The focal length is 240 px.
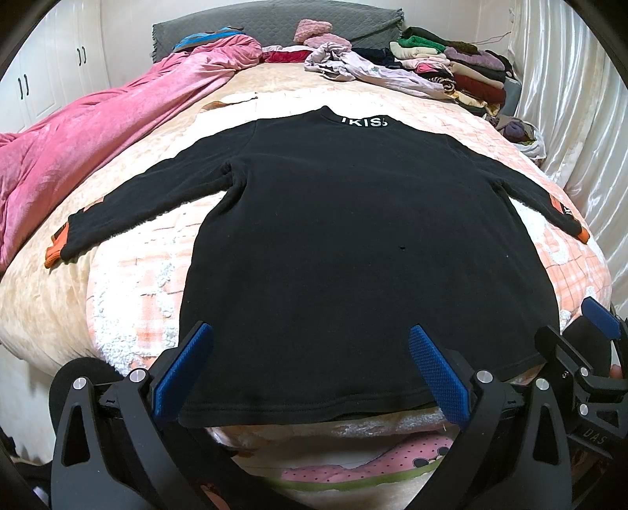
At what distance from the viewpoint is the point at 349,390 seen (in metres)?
0.14

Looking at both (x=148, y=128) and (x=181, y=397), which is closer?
(x=181, y=397)

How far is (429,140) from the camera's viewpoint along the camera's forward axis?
1.210ft

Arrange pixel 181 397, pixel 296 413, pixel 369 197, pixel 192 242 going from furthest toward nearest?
pixel 369 197
pixel 192 242
pixel 296 413
pixel 181 397

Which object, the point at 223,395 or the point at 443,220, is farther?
the point at 443,220

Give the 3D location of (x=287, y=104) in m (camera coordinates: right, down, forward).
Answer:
(-0.061, -0.380, 0.505)

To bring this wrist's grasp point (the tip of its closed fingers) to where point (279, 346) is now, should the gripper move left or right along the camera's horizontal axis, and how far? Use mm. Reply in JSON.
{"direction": "left", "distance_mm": 23}

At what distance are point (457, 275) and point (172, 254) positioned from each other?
0.902ft

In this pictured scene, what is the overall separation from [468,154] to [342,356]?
0.45m

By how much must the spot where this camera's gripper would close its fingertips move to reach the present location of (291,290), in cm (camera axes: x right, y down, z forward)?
(-1.5, -1.0, 5.3)

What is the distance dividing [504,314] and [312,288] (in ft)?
0.63

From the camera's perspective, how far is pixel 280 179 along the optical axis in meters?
0.25

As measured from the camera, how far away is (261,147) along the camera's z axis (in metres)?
0.30

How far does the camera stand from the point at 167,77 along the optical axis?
51.5cm

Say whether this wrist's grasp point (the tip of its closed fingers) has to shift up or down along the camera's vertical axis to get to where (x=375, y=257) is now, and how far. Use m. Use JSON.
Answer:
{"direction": "up", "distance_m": 0.036}

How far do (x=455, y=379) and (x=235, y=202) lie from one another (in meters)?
0.23

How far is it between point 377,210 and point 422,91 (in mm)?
875

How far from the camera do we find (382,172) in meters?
0.28

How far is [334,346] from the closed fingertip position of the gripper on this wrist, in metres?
0.04

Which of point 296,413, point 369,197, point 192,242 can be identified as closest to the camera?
point 296,413

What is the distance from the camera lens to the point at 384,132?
0.37m

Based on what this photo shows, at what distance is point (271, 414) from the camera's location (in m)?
0.13

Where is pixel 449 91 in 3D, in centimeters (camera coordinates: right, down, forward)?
(96.5, -117.3, 119.0)

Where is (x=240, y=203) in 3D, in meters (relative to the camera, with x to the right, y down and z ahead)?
(-0.071, -0.054, 0.227)

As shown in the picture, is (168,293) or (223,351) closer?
(223,351)

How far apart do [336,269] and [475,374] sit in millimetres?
141

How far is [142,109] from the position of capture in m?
0.43
